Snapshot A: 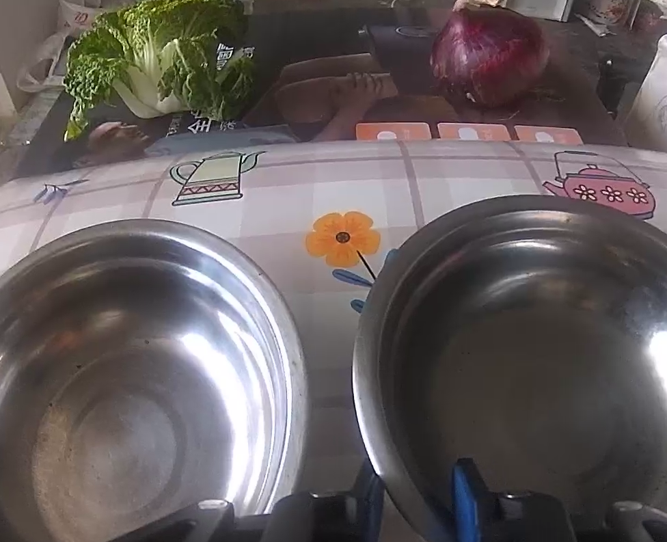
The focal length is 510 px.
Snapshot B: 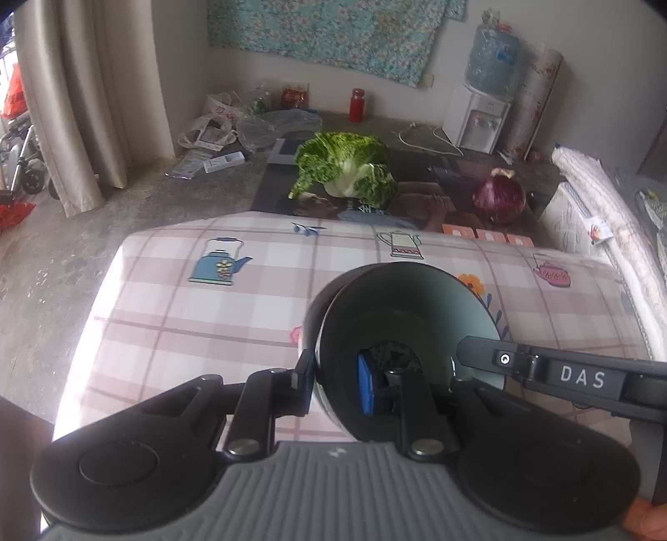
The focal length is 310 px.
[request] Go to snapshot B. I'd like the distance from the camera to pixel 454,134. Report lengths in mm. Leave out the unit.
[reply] 1564
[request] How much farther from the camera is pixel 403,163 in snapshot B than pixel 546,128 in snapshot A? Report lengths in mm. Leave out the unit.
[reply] 196
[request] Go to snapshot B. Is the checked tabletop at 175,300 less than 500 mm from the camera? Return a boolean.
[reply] True
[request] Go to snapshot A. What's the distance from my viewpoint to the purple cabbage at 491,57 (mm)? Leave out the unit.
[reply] 350
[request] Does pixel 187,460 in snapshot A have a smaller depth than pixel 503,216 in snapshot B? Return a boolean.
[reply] True
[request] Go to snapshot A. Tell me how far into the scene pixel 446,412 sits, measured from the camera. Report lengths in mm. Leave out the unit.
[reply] 168
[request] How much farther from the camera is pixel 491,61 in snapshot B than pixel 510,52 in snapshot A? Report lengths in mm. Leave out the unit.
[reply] 798
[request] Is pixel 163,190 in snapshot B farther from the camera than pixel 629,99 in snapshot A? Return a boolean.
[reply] True
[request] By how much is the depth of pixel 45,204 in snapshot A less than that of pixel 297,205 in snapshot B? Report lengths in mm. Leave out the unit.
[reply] 176
